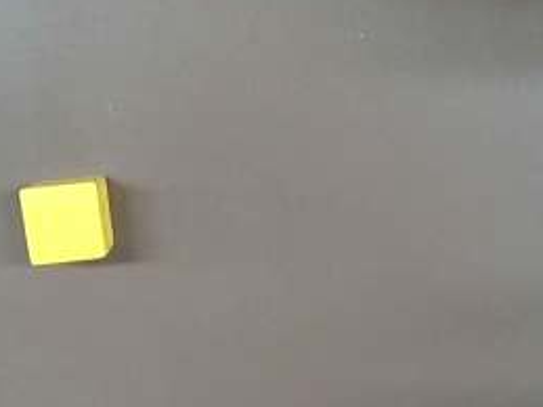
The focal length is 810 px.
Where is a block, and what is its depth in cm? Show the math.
Pixel: (66, 215)
Edges: (24, 226), (110, 216)
Size in pixels = sqrt((110 - 24)^2 + (226 - 216)^2) = 87 px
Real size ≈ 5.4 cm
Depth = focal length * real size / size in pixels = 810 * 5.4 / 87 = 50.3 cm
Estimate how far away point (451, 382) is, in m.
0.583
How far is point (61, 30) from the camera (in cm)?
53.5
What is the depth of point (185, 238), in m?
0.564
